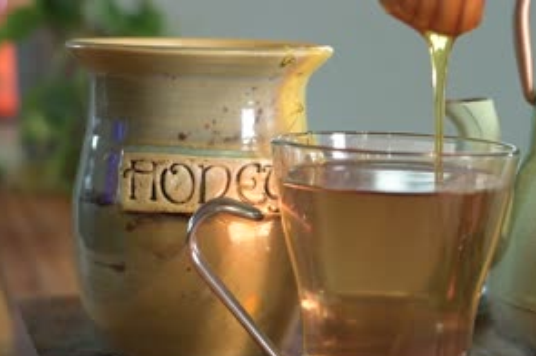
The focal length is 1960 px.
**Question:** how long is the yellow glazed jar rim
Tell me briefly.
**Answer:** close to 96 millimeters

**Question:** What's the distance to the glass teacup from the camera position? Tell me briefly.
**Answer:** Looks like 651 millimeters.

